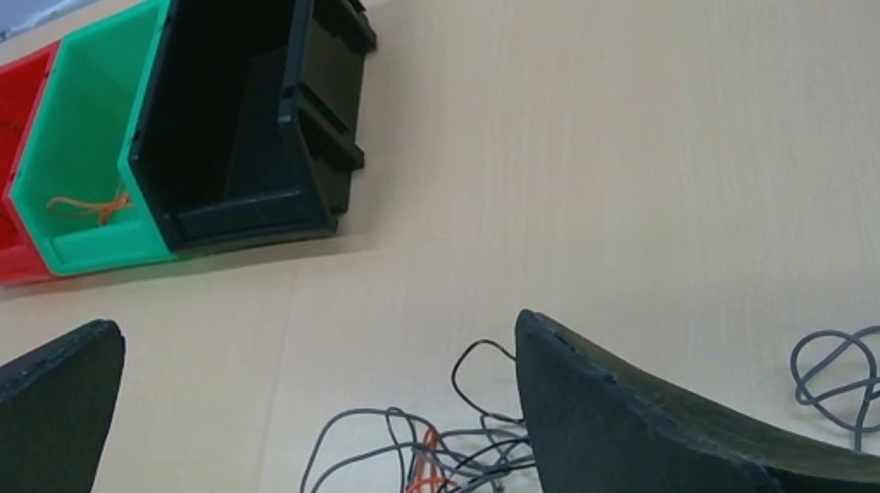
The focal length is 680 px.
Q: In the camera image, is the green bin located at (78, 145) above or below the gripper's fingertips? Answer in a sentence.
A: The green bin located at (78, 145) appears above the gripper's fingertips in the camera image.
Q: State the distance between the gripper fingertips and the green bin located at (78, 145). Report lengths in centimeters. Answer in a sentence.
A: I estimate 42.1cm.
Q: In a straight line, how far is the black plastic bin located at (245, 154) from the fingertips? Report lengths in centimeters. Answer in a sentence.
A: The gap is 33.4cm.
